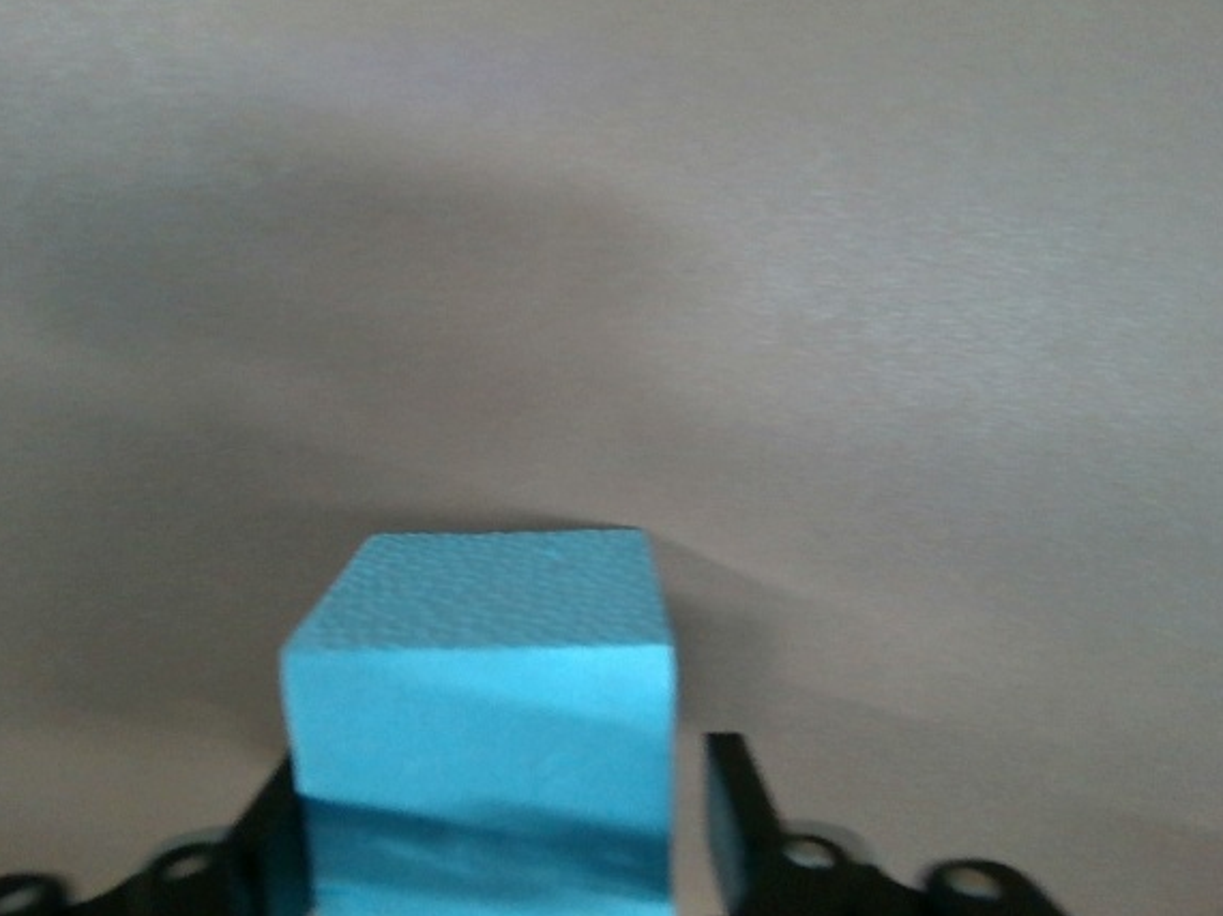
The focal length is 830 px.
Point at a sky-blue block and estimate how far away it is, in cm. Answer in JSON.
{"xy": [479, 681], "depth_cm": 12.0}
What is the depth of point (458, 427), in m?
0.172
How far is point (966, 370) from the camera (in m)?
0.169
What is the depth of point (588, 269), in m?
0.165
